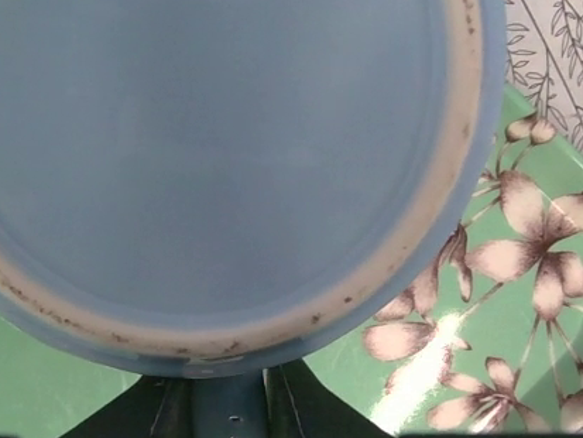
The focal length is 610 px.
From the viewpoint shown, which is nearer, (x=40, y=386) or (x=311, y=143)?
(x=311, y=143)

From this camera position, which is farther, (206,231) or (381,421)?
(381,421)

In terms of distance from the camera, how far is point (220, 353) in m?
0.104

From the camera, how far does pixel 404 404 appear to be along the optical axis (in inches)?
8.15

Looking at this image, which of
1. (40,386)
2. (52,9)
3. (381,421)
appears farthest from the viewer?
(381,421)

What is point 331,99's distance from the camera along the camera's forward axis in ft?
0.318

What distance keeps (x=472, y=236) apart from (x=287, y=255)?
0.365 feet

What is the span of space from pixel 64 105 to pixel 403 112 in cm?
5.3

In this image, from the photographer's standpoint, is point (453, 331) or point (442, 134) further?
point (453, 331)

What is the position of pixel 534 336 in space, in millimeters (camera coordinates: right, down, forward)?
(81, 40, 208)

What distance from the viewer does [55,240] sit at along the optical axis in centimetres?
9.6

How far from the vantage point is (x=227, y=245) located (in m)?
0.100

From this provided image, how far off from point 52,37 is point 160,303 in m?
0.045

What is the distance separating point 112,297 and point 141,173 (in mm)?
22

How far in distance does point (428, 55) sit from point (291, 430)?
61mm

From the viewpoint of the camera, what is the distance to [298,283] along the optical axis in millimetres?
104

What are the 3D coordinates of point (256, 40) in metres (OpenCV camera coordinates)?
(-0.006, -0.027, 0.093)

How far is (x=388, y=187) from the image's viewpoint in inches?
4.03

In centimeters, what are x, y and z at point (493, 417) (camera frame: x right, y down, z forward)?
(7.0, 6.9, 21.3)

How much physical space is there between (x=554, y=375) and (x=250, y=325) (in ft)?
0.485

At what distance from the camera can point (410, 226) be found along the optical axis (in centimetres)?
10.5

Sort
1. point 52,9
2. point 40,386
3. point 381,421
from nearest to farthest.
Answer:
point 52,9, point 40,386, point 381,421

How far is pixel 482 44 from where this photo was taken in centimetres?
9.9
